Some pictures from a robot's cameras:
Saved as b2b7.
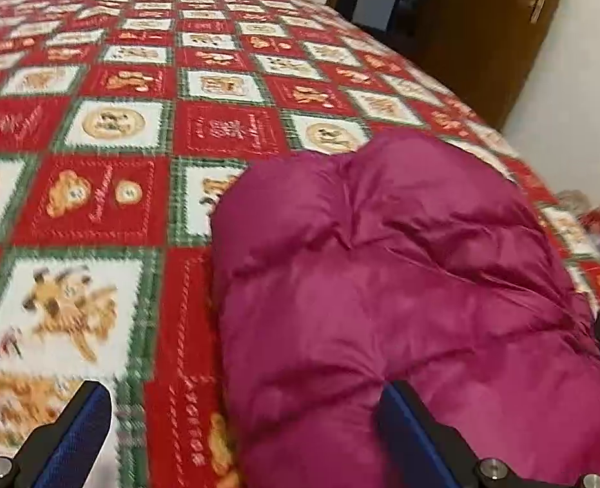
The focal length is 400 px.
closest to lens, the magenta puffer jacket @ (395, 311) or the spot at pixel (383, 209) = magenta puffer jacket @ (395, 311)
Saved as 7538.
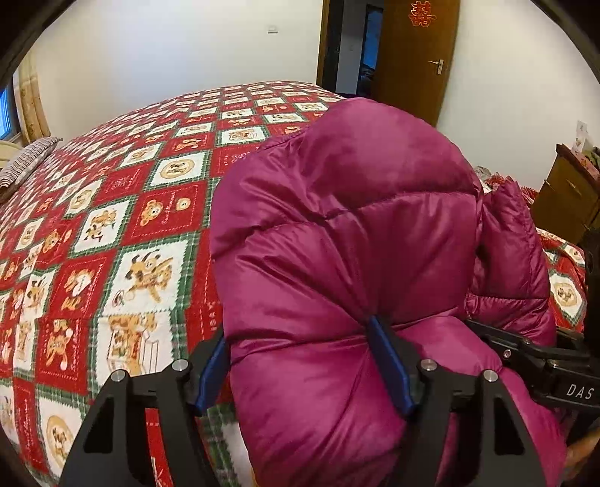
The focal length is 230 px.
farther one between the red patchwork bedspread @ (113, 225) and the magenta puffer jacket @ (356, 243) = red patchwork bedspread
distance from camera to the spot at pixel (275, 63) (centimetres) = 141
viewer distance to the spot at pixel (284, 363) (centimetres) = 9
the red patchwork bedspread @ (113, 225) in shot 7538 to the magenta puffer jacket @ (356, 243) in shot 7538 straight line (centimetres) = 26
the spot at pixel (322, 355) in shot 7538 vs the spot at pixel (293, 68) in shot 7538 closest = spot at pixel (322, 355) in shot 7538
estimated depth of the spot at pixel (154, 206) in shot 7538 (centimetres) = 22
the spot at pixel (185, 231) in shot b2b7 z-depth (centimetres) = 22
